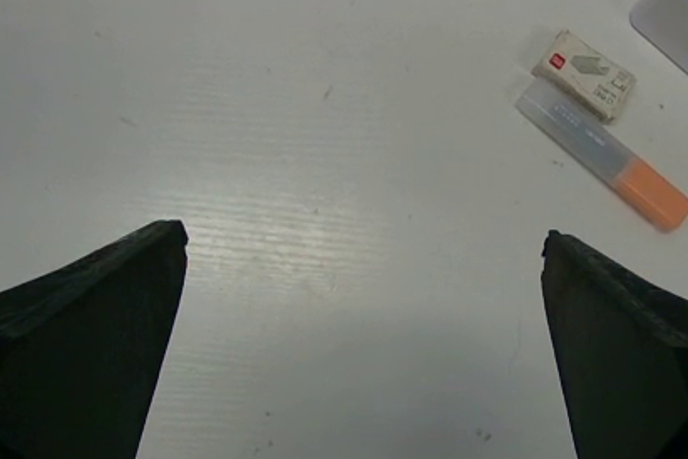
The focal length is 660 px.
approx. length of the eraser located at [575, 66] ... 5.4 cm
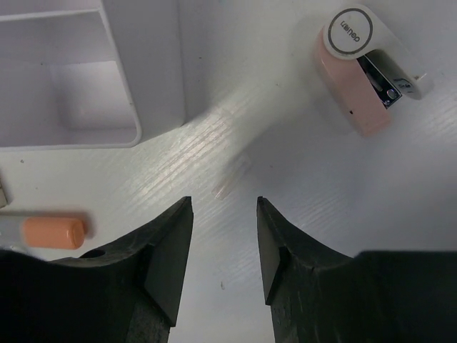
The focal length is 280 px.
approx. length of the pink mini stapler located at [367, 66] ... 5.4 cm
